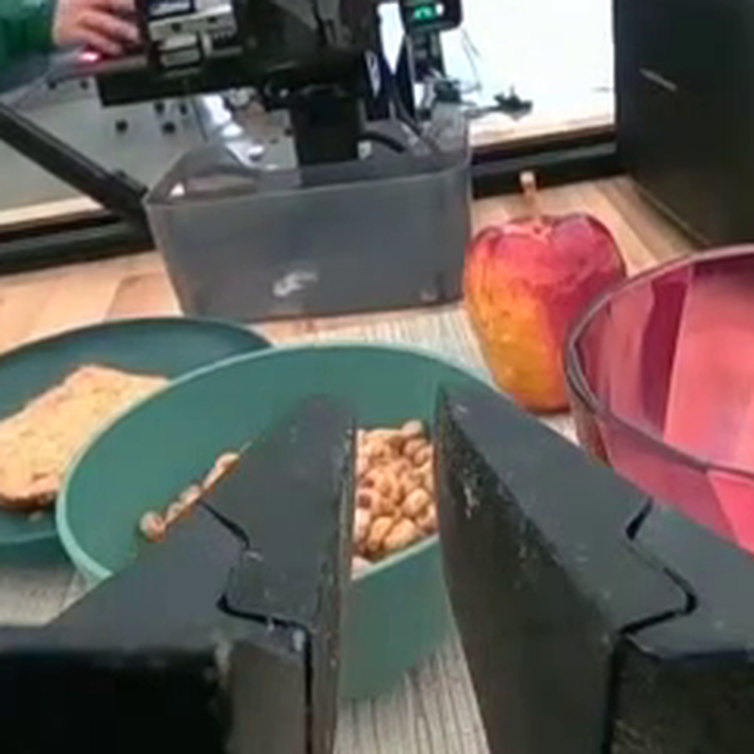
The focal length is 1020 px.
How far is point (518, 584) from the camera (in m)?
0.078
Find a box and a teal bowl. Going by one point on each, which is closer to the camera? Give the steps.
Box: pixel (331, 241), depth: about 60.4 cm
Teal bowl: pixel (207, 415), depth: about 40.1 cm
Comparison: 40.1 < 60.4
Closer: teal bowl
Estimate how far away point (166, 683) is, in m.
0.035
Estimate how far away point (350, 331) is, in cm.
59.3
